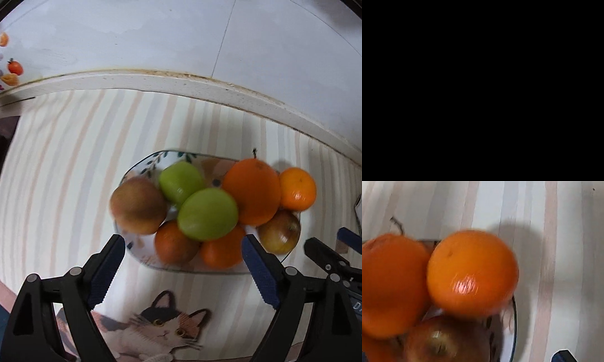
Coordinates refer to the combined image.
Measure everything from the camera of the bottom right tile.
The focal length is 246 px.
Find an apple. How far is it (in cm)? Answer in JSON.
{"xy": [448, 353], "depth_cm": 15.5}
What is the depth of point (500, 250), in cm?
15.2
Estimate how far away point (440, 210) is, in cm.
25.4
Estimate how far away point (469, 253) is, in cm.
15.2
